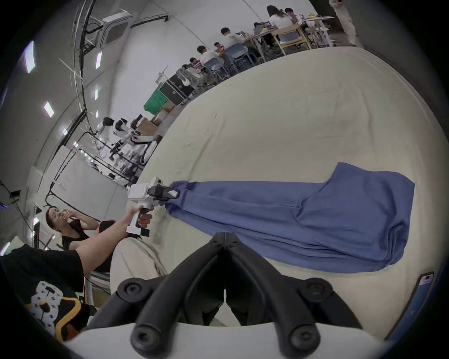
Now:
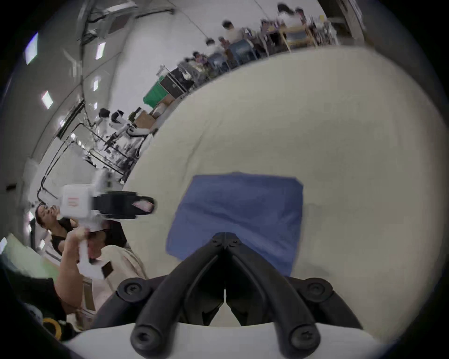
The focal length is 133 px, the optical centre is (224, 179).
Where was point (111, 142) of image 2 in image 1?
[116, 150]
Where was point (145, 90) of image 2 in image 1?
[145, 97]
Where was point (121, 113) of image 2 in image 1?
[125, 122]
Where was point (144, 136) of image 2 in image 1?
[148, 143]
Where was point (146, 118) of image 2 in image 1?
[148, 125]
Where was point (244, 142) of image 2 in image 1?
[242, 144]
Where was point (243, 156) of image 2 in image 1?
[241, 154]
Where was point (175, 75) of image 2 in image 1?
[174, 82]
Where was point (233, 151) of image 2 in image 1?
[233, 151]
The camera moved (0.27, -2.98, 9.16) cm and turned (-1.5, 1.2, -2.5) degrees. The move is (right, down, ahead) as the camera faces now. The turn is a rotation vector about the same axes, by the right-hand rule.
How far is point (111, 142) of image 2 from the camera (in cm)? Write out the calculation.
In image 1: (116, 150)
Lens distortion: too large to triangulate
Depth by eye: about 175.9 cm
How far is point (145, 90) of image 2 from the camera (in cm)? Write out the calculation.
In image 1: (145, 97)
Lens distortion: too large to triangulate
Depth by eye: about 646.9 cm
